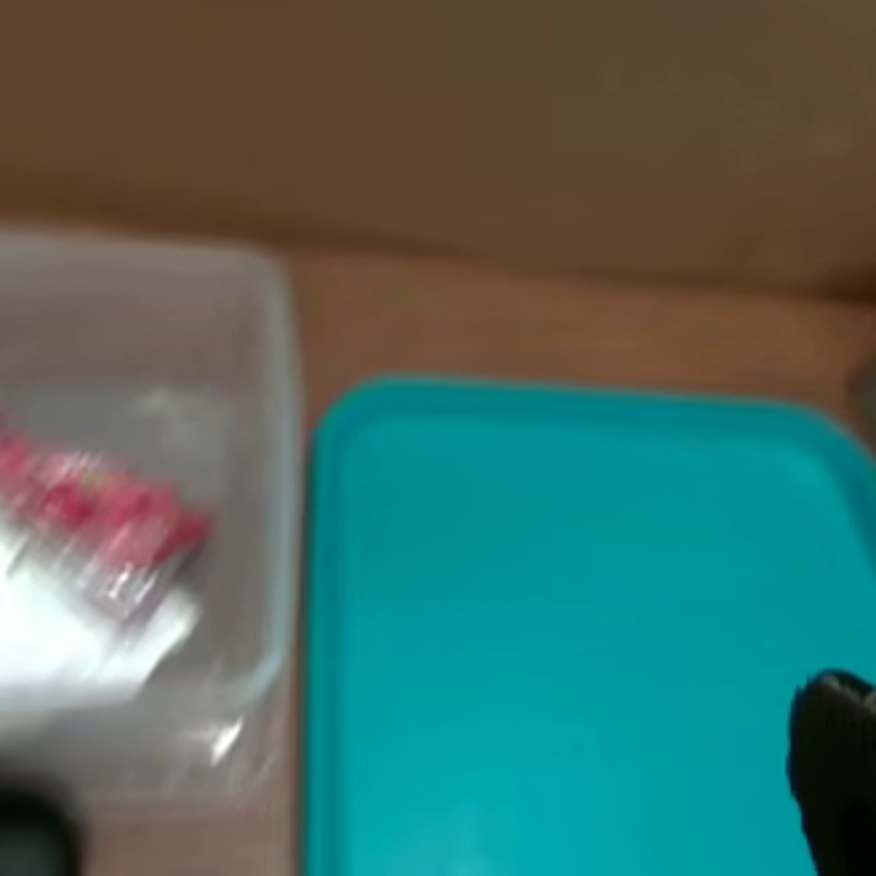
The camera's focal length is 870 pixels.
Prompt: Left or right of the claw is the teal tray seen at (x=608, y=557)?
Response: right

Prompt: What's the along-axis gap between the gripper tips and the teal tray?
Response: 27.3 cm

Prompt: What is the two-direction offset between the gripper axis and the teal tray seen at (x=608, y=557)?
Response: 11.0 cm to the right and 18.1 cm down

